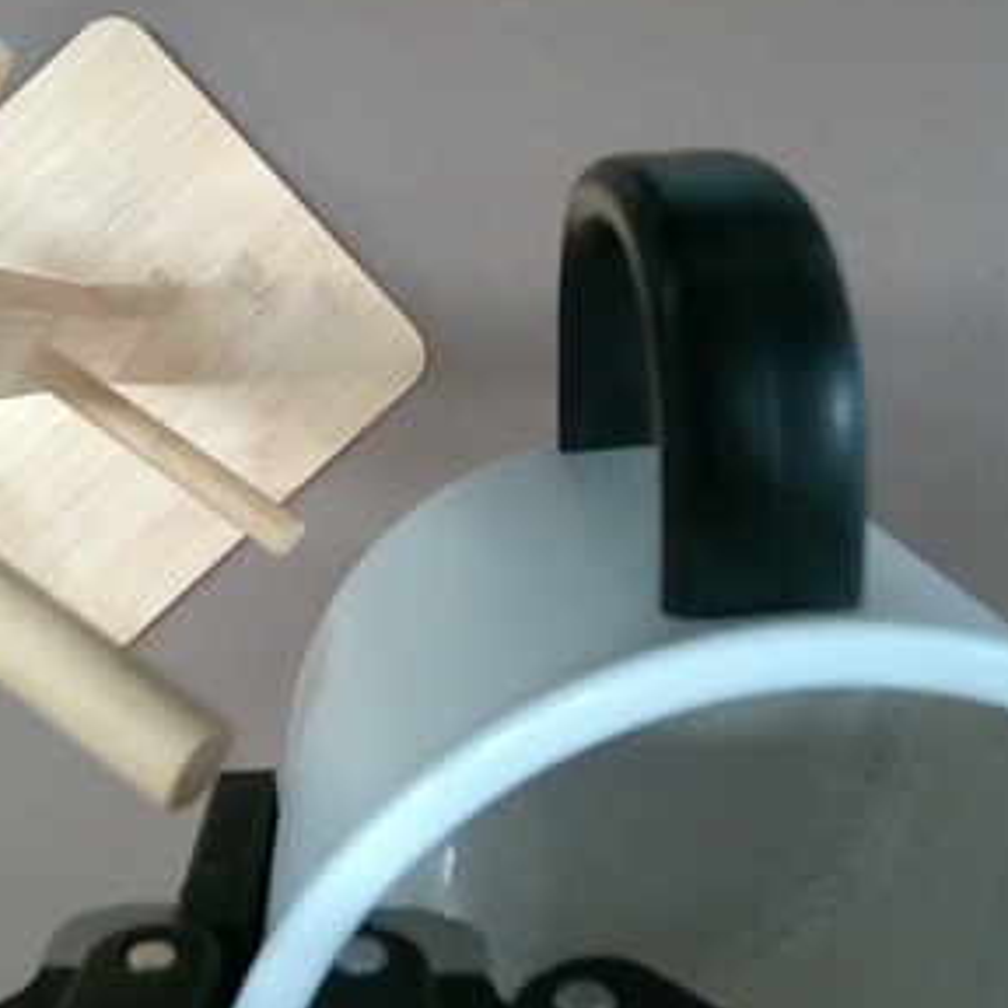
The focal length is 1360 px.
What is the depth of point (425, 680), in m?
0.117
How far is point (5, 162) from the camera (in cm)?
45.0
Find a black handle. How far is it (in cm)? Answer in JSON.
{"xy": [712, 376], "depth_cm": 10.5}
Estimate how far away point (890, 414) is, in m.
0.461
